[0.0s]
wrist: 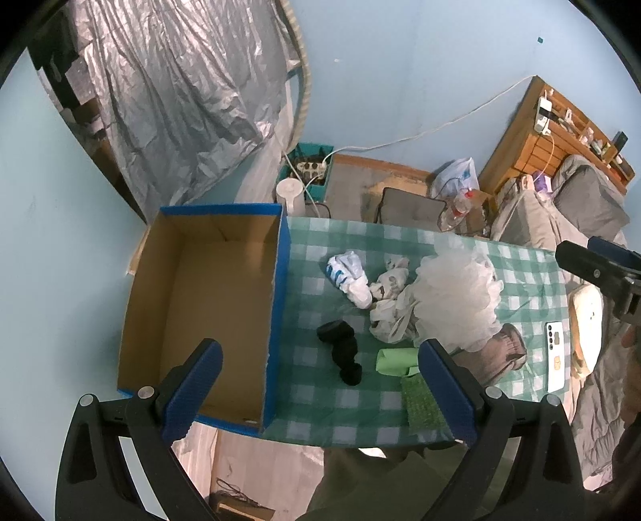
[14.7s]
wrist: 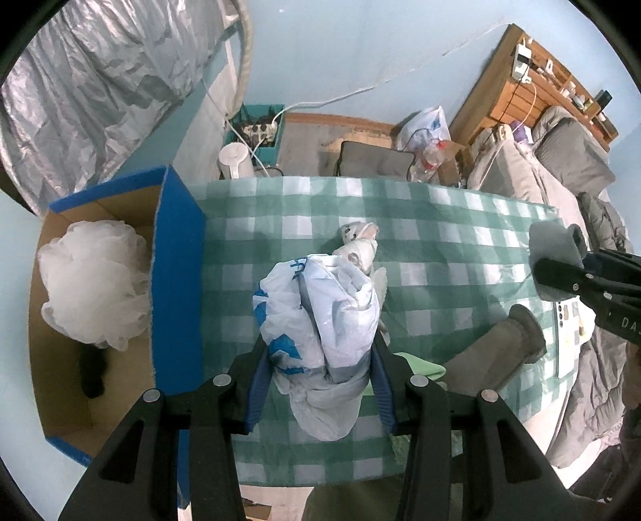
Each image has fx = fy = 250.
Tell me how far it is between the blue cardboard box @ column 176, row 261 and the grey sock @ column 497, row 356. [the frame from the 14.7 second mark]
~35.6cm
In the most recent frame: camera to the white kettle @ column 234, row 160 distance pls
~83.0cm
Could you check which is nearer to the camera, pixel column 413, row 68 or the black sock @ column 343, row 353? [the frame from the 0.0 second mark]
the black sock @ column 343, row 353
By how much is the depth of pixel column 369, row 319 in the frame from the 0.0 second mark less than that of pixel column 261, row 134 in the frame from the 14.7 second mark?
67.5cm
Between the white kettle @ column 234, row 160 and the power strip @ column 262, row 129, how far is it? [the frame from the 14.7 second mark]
~37.7cm
